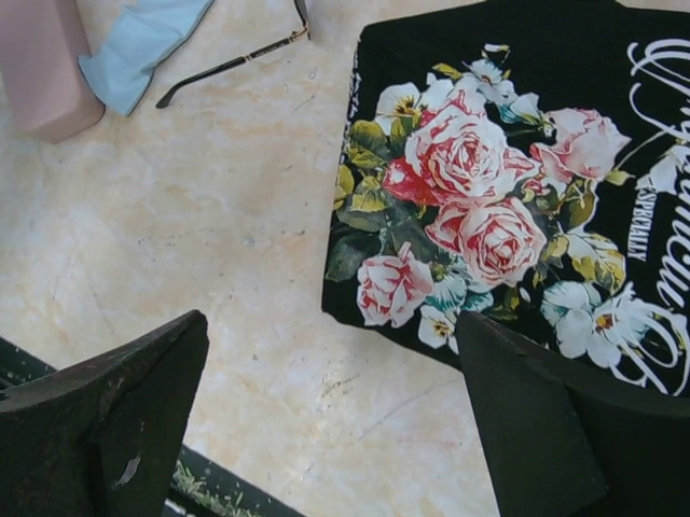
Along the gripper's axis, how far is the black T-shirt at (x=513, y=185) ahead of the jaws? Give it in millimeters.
I'd say 135 mm.
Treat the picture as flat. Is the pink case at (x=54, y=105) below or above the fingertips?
In the picture, the pink case at (x=54, y=105) is above the fingertips.
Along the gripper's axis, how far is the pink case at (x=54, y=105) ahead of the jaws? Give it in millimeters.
I'd say 243 mm.
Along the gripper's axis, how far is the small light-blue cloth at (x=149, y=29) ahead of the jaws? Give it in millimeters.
I'd say 308 mm.
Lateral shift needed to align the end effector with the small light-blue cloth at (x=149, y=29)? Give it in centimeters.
Close to 17 cm left.
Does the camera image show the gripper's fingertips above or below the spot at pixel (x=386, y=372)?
The gripper's fingertips appear above the spot at pixel (x=386, y=372) in the camera image.
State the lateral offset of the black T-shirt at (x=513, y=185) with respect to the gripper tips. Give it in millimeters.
115 mm right or so.
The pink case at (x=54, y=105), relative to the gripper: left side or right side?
I'm going with left.
